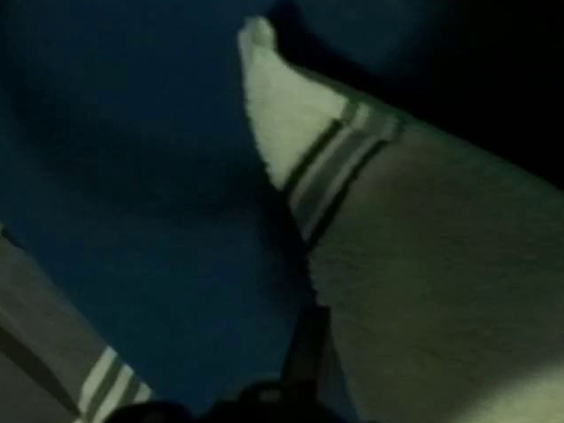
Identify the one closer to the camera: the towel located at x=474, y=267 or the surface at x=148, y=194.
the towel located at x=474, y=267

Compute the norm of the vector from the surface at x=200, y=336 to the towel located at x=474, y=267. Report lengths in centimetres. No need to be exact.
11 centimetres

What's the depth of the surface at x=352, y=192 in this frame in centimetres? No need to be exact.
18 centimetres

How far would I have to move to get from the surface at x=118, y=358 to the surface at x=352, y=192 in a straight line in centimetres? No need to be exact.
15 centimetres

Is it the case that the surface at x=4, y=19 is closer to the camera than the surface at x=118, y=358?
yes

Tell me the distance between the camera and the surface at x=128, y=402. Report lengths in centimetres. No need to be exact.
30 centimetres

